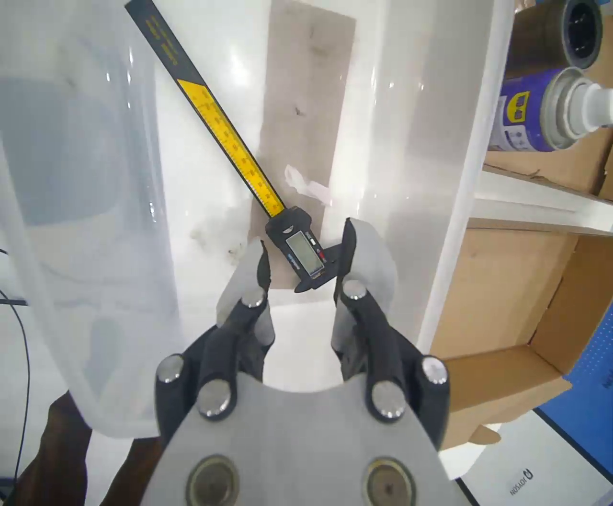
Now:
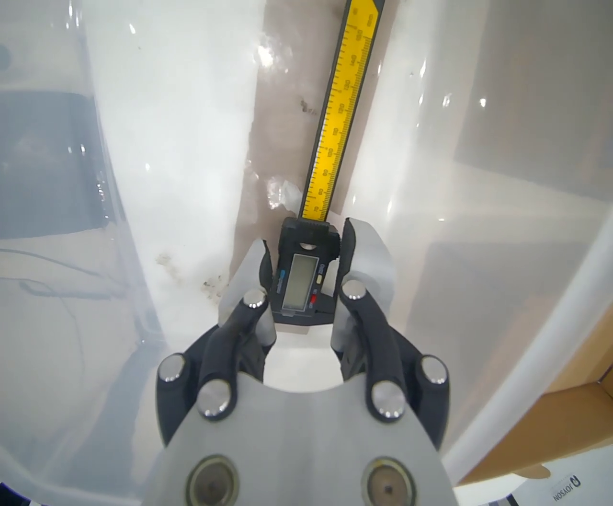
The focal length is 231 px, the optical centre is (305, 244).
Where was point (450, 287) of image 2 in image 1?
[404, 238]
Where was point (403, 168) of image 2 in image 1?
[372, 154]
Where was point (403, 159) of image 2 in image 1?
[372, 148]
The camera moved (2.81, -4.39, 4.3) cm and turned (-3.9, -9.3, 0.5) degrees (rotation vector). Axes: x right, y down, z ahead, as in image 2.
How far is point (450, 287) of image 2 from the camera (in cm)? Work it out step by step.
Match in image 1: (404, 238)
Lens distortion: small
Without the rotation = (404, 238) rotated by (3.9, 9.3, -0.5) degrees = (453, 220)
Parallax in y = 220 - 287 = -67 px
Pixels from centre = 220 - 244 = -24 px
Depth = (focal length * move down - pixels from centre * move ahead) / parallax = (231 * (-4.39) - (-24) * 4.3) / (-67) = (-1014.09 - (-103.2)) / (-67) = -910.89 / (-67) = 13.6 cm
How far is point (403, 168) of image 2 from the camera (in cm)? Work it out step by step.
Match in image 1: (372, 154)
Lens distortion: small
Without the rotation = (372, 154) rotated by (3.9, 9.3, -0.5) degrees = (417, 128)
Parallax in y = 128 - 168 = -40 px
Pixels from centre = 128 - 244 = -116 px
Depth = (focal length * move down - pixels from centre * move ahead) / parallax = (231 * (-4.39) - (-116) * 4.3) / (-40) = (-1014.09 - (-498.8)) / (-40) = -515.29 / (-40) = 12.9 cm
